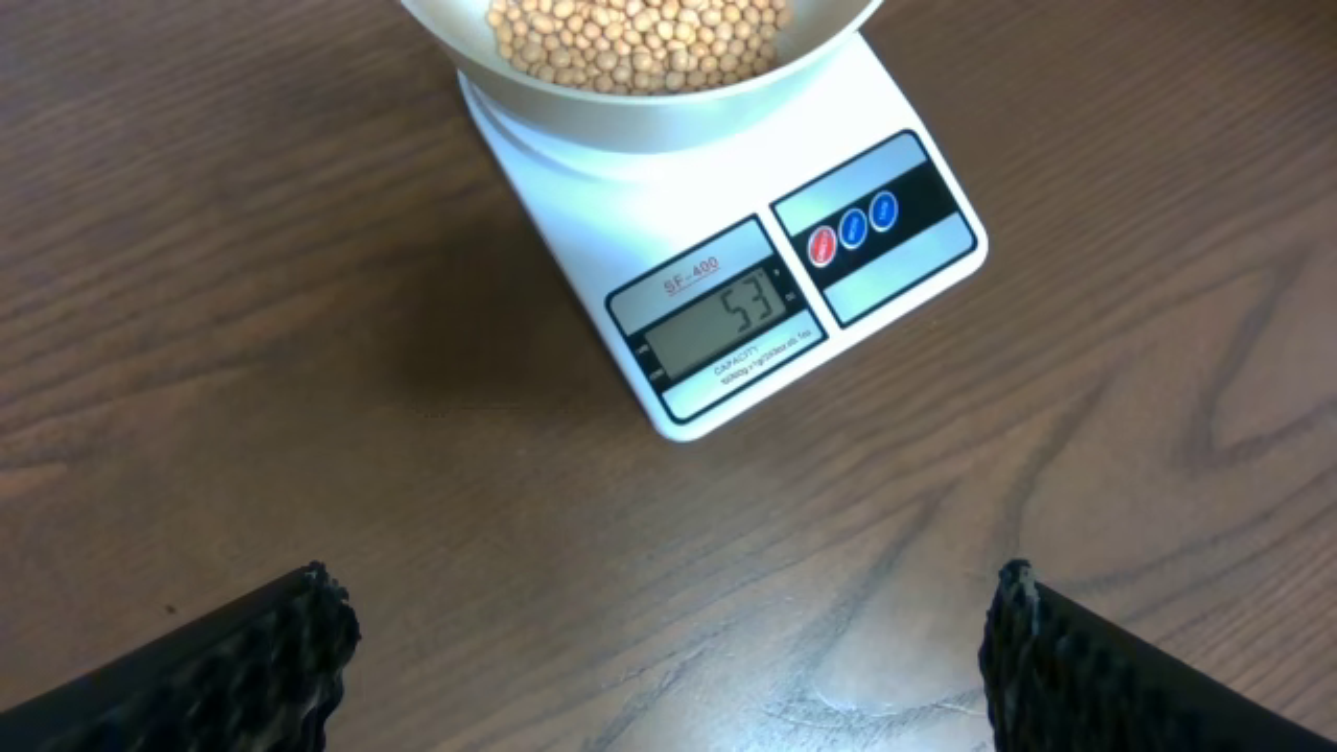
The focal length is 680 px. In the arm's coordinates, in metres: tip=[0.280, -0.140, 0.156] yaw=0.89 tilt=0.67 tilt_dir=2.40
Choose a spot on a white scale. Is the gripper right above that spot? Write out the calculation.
White scale: at (730, 314)
Going straight down, the gripper lands at: (650, 559)
Gap right in the image ~ 0.029 m
Gap up in the image ~ 0.090 m
Image right, in the arm's axes = (cos(yaw), sin(yaw)) = (cos(0.89), sin(0.89)) = (0.629, 0.777)
Image up, in the arm's axes = (-sin(yaw), cos(yaw)) = (-0.777, 0.629)
Move = gap right * image right + gap up * image up = 0.029 * (0.629, 0.777) + 0.090 * (-0.777, 0.629) = (-0.052, 0.079) m
Goal = tip + move = (0.280, -0.140) + (-0.052, 0.079) = (0.228, -0.061) m
Distance to move = sqrt((-0.052)**2 + 0.079**2) = 0.095 m
Lined up (within 0.02 m)? 0.095 >= 0.02, so no
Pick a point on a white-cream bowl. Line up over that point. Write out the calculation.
White-cream bowl: at (606, 115)
Going straight down, the gripper lands at: (650, 559)
Gap right in the image ~ -0.015 m
Gap up in the image ~ 0.123 m
Image right, in the arm's axes = (cos(yaw), sin(yaw)) = (cos(0.89), sin(0.89)) = (0.629, 0.777)
Image up, in the arm's axes = (-sin(yaw), cos(yaw)) = (-0.777, 0.629)
Move = gap right * image right + gap up * image up = -0.015 * (0.629, 0.777) + 0.123 * (-0.777, 0.629) = (-0.105, 0.066) m
Goal = tip + move = (0.280, -0.140) + (-0.105, 0.066) = (0.175, -0.074) m
Distance to move = sqrt((-0.105)**2 + 0.066**2) = 0.124 m
Already lined up (within 0.02 m)? 0.124 >= 0.02, so no
